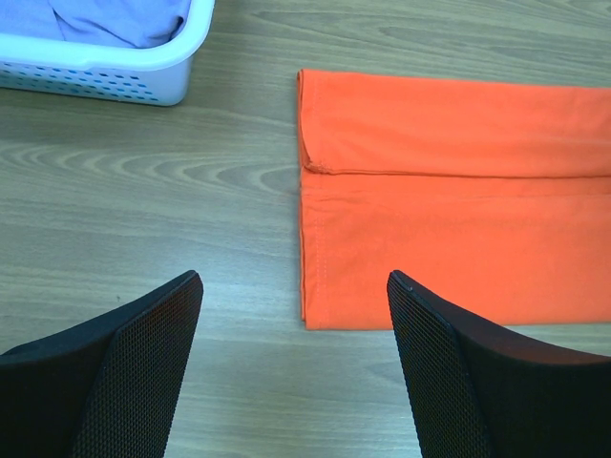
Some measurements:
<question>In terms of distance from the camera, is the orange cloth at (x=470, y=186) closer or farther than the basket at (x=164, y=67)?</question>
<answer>farther</answer>
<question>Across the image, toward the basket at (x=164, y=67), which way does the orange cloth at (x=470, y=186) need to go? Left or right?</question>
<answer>left</answer>
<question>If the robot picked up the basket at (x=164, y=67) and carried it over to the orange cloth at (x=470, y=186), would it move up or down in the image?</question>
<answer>down</answer>
